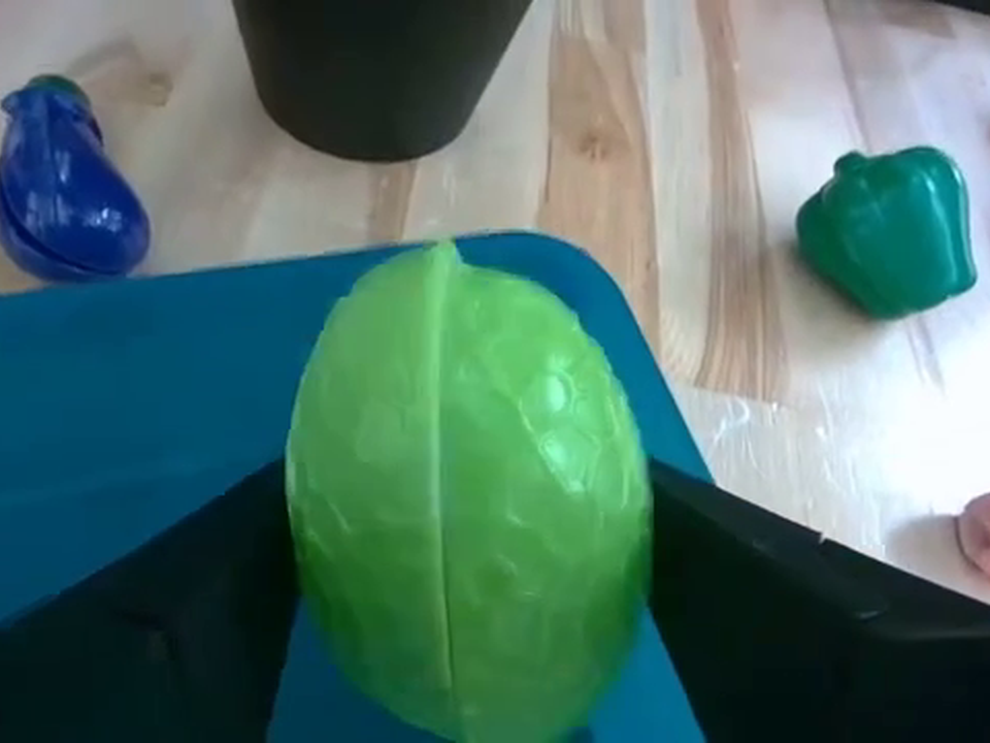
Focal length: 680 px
Which side of the eggplant, right or left in the camera view, faces away from the round light-green fruit at pixel (465,496)?
a: right
b: left
Answer: b
In a mirror-image copy of this photo, is the round light-green fruit at pixel (465,496) to the left or right of the eggplant?
a: right
b: left
Answer: b
Would the round light-green fruit at pixel (465,496) take up more of the picture if it were relocated to the eggplant's position?
a: no
b: yes
Answer: a
Hand placement for shoving the pepper at pixel (887,228) toward the gripper: right or left side of it, from the camera's view?
a: right
b: left
Answer: a
